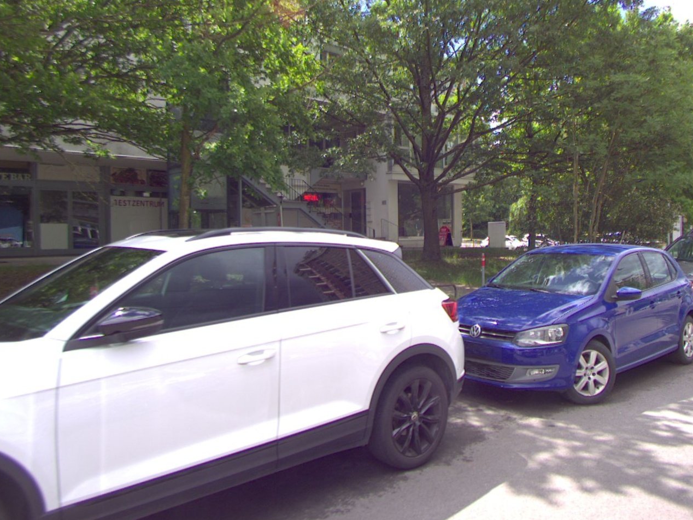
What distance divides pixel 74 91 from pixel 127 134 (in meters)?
1.26

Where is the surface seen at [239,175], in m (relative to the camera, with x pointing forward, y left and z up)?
(9.05, 1.75, 1.36)

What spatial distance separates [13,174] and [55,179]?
4.08 feet

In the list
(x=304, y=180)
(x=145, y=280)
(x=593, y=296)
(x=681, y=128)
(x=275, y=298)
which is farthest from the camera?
(x=304, y=180)

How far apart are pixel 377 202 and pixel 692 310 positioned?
69.9 feet

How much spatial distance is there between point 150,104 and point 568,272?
9.99 metres

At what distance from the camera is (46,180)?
777 inches

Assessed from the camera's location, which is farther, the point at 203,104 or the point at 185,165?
the point at 185,165

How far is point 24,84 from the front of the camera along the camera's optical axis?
26.8ft

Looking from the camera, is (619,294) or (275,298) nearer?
(275,298)

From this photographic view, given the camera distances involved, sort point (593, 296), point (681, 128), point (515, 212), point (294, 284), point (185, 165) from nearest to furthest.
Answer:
point (294, 284) < point (593, 296) < point (185, 165) < point (681, 128) < point (515, 212)

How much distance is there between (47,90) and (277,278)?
723cm

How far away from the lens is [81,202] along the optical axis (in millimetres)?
27068

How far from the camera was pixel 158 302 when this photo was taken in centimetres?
409

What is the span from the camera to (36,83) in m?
8.42

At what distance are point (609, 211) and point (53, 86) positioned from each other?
12.8m

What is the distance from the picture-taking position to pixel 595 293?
203 inches

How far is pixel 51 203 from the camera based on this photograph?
2191 cm

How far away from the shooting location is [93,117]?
27.4ft

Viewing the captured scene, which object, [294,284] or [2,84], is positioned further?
[2,84]

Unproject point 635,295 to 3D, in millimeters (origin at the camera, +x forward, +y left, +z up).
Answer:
(5289, -2903, -342)

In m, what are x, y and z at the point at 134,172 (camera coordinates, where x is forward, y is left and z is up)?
(21.38, 8.14, 3.28)

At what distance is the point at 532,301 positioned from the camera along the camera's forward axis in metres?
5.11
